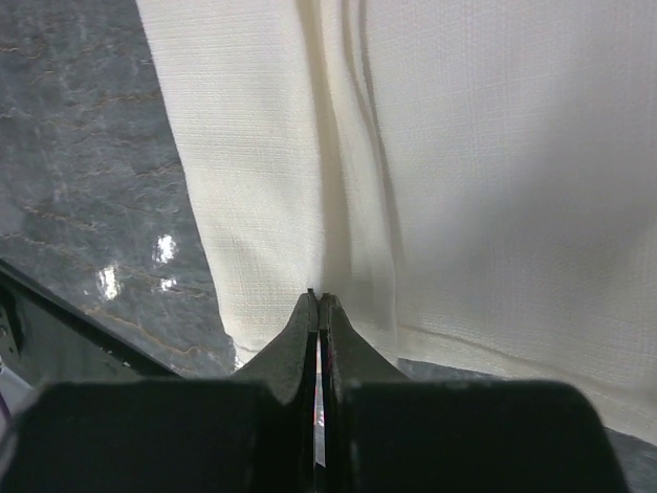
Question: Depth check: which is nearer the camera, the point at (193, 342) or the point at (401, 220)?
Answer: point at (401, 220)

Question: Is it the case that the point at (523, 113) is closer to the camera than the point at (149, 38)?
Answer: Yes.

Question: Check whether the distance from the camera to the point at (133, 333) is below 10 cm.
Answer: No.

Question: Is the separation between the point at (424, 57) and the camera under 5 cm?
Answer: No.

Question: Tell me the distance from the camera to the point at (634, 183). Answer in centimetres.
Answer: 10.0

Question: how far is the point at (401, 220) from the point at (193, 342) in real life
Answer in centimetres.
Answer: 14.6

